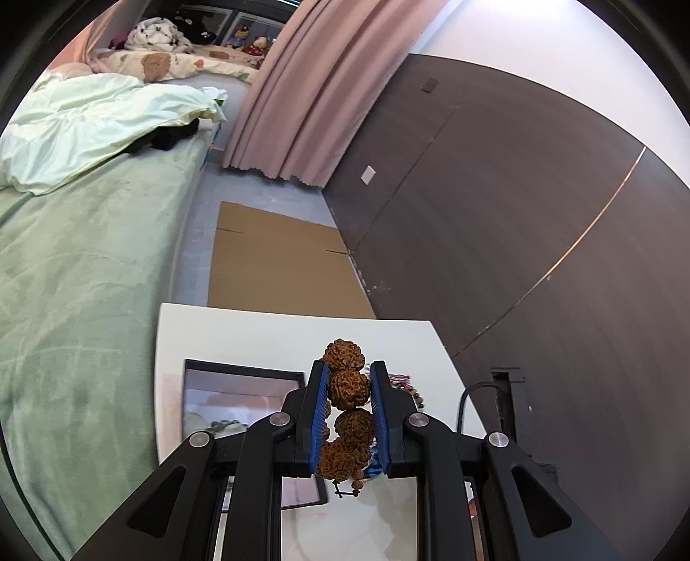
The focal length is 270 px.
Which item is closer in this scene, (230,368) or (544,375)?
(230,368)

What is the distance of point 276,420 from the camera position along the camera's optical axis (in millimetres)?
76

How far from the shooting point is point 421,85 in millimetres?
1014

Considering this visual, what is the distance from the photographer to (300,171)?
5.059 feet

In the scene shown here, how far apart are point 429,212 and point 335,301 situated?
20.72 inches

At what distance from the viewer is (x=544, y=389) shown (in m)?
0.543

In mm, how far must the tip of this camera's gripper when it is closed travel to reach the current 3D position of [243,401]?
155

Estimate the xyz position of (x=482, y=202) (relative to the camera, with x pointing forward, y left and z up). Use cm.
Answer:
(76.9, -45.7, 32.7)

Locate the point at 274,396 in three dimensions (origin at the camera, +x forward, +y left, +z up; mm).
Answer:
(237, 70, -93)

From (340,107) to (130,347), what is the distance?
1.580 m

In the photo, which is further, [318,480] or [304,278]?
[304,278]

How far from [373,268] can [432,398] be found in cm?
90.3

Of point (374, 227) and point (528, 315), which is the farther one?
point (374, 227)

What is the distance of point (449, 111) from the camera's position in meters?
0.882

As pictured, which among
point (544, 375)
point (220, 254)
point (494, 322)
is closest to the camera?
point (544, 375)

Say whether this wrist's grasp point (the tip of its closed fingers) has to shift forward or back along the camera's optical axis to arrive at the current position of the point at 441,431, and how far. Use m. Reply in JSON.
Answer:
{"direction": "back", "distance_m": 0.060}

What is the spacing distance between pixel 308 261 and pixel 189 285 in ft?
1.821

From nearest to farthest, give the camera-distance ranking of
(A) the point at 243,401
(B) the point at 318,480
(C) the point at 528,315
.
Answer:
(B) the point at 318,480
(A) the point at 243,401
(C) the point at 528,315

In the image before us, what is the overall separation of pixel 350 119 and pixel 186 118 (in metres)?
1.145

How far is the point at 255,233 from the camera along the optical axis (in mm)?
1141

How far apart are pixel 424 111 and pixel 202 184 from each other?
1.192 m

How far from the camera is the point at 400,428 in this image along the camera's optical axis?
7.6cm

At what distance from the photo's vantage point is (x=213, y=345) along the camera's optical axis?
0.256 meters

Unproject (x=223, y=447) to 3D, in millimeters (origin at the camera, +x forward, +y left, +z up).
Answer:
(65, 38, -45)

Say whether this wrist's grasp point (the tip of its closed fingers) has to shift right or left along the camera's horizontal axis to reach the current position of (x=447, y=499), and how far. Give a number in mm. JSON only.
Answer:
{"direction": "right", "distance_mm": 23}

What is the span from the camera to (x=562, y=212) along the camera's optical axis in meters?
0.533

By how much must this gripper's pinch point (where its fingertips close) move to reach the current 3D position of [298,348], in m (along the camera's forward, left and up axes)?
(0.182, 0.058, -0.024)
